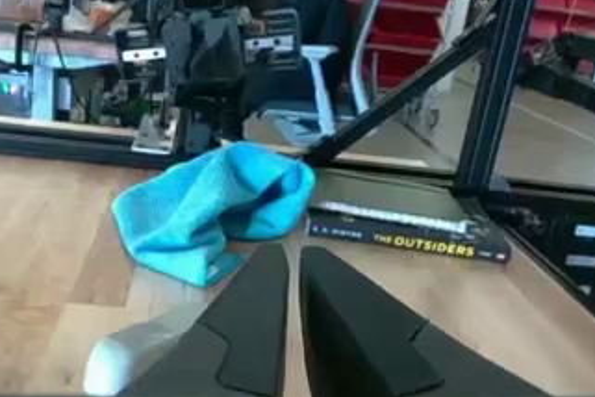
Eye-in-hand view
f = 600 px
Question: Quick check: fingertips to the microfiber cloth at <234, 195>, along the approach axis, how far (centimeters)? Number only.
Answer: 40.9

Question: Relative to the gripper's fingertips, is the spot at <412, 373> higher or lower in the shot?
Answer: lower

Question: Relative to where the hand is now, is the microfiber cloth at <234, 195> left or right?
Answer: left

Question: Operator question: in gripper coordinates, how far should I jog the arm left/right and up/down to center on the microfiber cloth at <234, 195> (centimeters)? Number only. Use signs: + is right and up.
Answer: -1.8, -15.6

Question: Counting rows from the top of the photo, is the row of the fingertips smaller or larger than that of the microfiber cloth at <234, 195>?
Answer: larger

